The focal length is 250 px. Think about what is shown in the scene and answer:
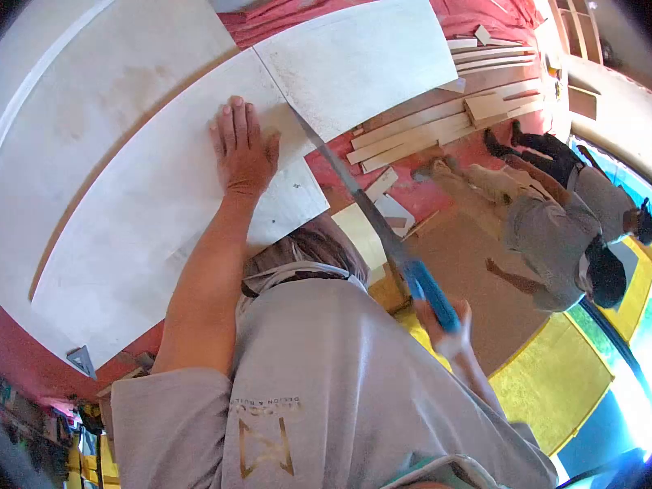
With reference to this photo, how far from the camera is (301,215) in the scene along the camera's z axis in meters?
0.585

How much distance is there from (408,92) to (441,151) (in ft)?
4.012

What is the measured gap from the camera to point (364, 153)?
139.1 cm

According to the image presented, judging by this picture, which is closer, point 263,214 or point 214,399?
point 214,399

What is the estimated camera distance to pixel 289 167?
517mm

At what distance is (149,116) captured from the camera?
0.333 m

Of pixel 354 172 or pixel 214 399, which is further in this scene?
pixel 354 172

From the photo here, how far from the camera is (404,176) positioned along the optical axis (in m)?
1.590

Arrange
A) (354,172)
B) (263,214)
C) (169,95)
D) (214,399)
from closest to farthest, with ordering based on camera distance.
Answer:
1. (214,399)
2. (169,95)
3. (263,214)
4. (354,172)

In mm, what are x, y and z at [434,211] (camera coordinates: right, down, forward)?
(843, -259, 1814)

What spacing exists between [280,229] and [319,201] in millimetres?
113

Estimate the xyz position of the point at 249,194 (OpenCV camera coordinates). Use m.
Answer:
(-0.143, -0.093, 0.448)

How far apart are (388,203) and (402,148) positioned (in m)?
0.390

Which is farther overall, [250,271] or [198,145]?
[250,271]

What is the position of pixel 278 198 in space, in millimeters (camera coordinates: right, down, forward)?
(-104, -102, 544)

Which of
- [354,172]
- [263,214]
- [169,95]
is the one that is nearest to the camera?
[169,95]

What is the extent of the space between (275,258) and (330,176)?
94.4 centimetres

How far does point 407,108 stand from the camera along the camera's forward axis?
4.362 feet

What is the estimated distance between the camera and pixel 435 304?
32.6 cm

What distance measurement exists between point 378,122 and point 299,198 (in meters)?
1.050

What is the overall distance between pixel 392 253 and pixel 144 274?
63.51 inches

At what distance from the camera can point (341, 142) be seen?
1.319 meters

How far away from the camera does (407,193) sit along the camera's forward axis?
166.6cm
